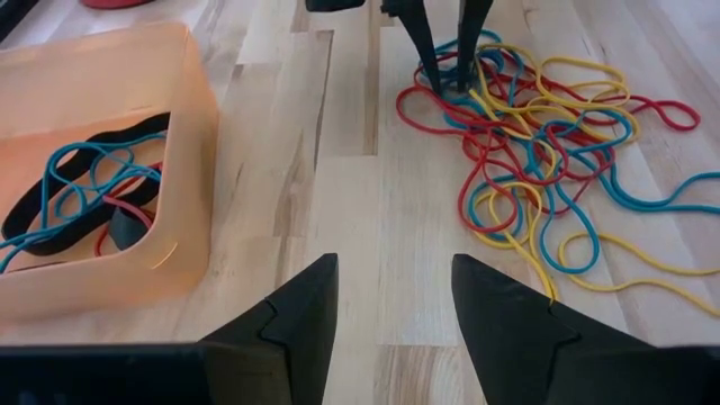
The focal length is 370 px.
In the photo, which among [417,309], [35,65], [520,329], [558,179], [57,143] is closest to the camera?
[520,329]

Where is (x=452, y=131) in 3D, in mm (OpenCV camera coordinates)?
(65, -54, 263)

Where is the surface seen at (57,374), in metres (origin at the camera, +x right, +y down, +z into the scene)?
(-0.029, 0.016, 0.035)

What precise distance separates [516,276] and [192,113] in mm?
223

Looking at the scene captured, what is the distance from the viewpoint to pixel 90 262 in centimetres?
15.7

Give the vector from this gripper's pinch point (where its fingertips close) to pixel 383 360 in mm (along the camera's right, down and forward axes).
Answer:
(0, 61, 78)

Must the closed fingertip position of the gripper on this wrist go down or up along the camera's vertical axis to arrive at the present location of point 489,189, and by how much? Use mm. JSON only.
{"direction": "up", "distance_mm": 30}

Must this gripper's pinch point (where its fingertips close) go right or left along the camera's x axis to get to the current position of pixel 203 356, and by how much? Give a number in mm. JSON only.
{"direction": "left", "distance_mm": 25}

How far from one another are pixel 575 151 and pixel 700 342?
12.4 centimetres

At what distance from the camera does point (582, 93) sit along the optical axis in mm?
272

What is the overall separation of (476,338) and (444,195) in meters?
0.155

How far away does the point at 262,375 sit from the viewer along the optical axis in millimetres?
48

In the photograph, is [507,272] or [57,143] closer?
[507,272]

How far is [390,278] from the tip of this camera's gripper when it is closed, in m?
0.103

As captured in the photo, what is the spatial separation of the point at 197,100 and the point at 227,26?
6.26 inches

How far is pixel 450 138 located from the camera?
261 millimetres

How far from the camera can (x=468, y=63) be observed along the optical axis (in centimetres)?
26.4

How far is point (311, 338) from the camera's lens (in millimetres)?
73

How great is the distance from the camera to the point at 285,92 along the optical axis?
30.1 centimetres

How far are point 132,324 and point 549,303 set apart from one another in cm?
22.4

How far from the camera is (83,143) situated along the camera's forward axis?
262mm

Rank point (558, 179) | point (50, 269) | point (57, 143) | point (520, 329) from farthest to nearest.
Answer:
point (57, 143) → point (558, 179) → point (50, 269) → point (520, 329)

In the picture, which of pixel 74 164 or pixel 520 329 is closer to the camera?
pixel 520 329

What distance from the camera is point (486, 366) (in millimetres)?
84

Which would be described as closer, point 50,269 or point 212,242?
point 50,269

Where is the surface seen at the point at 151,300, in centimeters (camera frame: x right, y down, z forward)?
(-12.5, 5.6, 21.4)

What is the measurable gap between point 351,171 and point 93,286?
0.160 m
